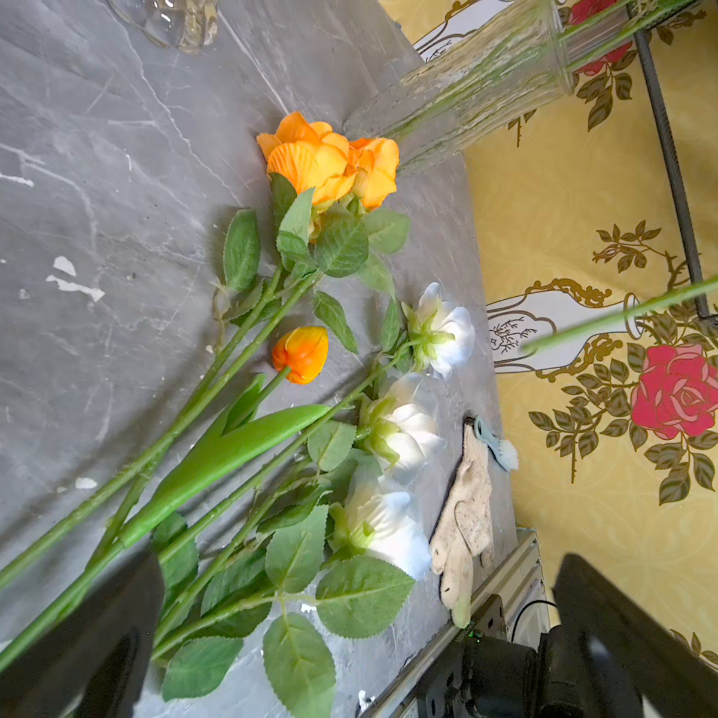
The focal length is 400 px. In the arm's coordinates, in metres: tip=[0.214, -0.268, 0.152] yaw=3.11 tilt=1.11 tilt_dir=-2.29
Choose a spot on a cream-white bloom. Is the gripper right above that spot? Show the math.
Cream-white bloom: at (443, 335)
Going straight down, the gripper lands at: (109, 533)
Gap right in the picture: about 0.284 m
Gap up in the picture: about 0.155 m
Picture right, in the arm's axes = (cos(yaw), sin(yaw)) = (cos(3.11), sin(3.11)) = (-1.000, 0.032)
Picture up, in the arm's axes = (-sin(yaw), cos(yaw)) = (-0.032, -1.000)
Move = gap right * picture right + gap up * picture up = 0.284 * (-1.000, 0.032) + 0.155 * (-0.032, -1.000) = (-0.289, -0.146) m
New position = tip + move = (0.214, -0.268) + (-0.289, -0.146) = (-0.075, -0.414) m
Length of the move = sqrt((-0.289)^2 + (-0.146)^2) = 0.324 m
Lined up (within 0.02 m)? 0.324 >= 0.02, so no
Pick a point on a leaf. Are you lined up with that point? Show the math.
Leaf: at (295, 654)
Going straight down, the gripper lands at: (109, 533)
Gap right in the picture: about 0.087 m
Gap up in the picture: about -0.058 m
Picture right, in the arm's axes = (cos(yaw), sin(yaw)) = (cos(3.11), sin(3.11)) = (-1.000, 0.032)
Picture up, in the arm's axes = (-sin(yaw), cos(yaw)) = (-0.032, -1.000)
Move = gap right * picture right + gap up * picture up = 0.087 * (-1.000, 0.032) + (-0.058) * (-0.032, -1.000) = (-0.085, 0.061) m
New position = tip + move = (0.214, -0.268) + (-0.085, 0.061) = (0.129, -0.207) m
Length of the move = sqrt((-0.085)^2 + 0.061^2) = 0.105 m
Lined up (within 0.02 m)? 0.105 >= 0.02, so no
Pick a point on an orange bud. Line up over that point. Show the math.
Orange bud: at (303, 347)
Going straight down, the gripper lands at: (109, 533)
Gap right in the picture: about 0.099 m
Gap up in the picture: about 0.100 m
Picture right, in the arm's axes = (cos(yaw), sin(yaw)) = (cos(3.11), sin(3.11)) = (-1.000, 0.032)
Picture up, in the arm's axes = (-sin(yaw), cos(yaw)) = (-0.032, -1.000)
Move = gap right * picture right + gap up * picture up = 0.099 * (-1.000, 0.032) + 0.100 * (-0.032, -1.000) = (-0.102, -0.097) m
New position = tip + move = (0.214, -0.268) + (-0.102, -0.097) = (0.112, -0.365) m
Length of the move = sqrt((-0.102)^2 + (-0.097)^2) = 0.141 m
Lined up before the move (within 0.02 m)? 0.141 >= 0.02, so no
